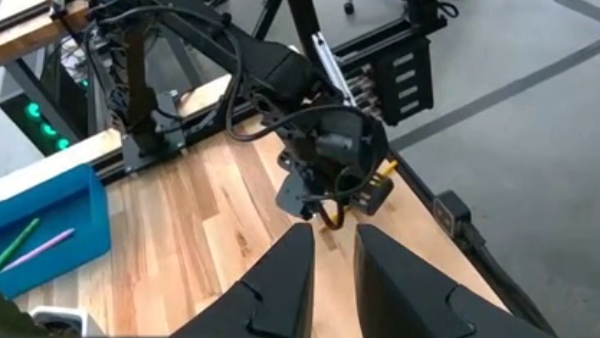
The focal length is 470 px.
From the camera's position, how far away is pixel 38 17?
1734mm

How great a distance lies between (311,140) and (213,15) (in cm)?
19.8

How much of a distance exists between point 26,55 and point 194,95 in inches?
49.38

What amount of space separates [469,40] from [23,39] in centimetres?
200.3

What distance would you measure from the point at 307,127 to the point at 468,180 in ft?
4.56

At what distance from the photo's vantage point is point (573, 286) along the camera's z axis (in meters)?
1.41

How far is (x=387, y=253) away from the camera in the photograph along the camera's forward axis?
0.293ft

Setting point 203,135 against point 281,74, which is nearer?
point 281,74

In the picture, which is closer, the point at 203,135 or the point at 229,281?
the point at 229,281

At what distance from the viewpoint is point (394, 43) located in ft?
3.11

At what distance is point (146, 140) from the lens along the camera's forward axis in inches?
35.14

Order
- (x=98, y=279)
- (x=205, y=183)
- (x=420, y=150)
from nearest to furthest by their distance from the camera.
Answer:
(x=98, y=279) < (x=205, y=183) < (x=420, y=150)

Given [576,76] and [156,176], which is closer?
[156,176]

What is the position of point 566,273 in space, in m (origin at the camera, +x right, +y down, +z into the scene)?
(0.826, 0.326, 1.440)

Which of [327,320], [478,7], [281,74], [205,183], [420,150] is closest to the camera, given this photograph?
[281,74]

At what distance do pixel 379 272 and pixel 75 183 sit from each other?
0.92 m

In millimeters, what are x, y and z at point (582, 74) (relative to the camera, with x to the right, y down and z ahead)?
(1216, -409, 1998)

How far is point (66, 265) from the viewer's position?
30.66 inches

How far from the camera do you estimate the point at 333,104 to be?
21.07 inches

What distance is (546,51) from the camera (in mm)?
2160

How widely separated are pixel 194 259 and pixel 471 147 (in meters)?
1.46

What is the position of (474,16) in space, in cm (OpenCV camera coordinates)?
(93.9, -82.3, 250.7)

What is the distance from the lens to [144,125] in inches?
34.58
